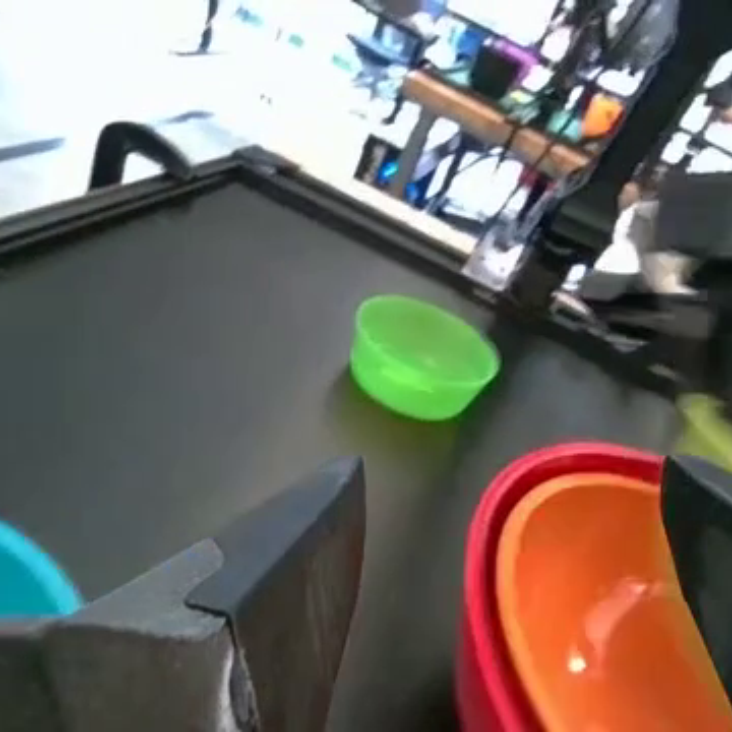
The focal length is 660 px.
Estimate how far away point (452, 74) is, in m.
2.110
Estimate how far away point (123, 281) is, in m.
0.511
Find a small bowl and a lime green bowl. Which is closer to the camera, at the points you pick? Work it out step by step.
Small bowl: at (598, 627), depth ~ 35.0 cm
Lime green bowl: at (421, 385), depth ~ 49.1 cm
Comparison: 35.0 < 49.1
Closer: small bowl
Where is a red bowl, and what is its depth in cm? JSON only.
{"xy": [495, 700], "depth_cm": 20.8}
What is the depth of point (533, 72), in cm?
212.3
